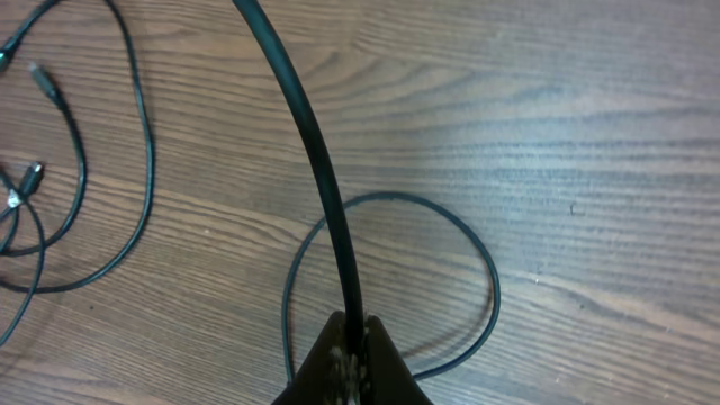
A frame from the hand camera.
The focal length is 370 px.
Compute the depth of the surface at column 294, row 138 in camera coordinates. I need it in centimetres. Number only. 26.0
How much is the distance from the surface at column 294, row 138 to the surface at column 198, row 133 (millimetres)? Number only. 76
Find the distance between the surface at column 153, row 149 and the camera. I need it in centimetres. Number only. 28.0
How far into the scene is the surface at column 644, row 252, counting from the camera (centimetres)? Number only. 22.2
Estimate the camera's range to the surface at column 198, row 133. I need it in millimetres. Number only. 273
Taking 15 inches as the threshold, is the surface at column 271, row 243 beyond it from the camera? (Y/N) N
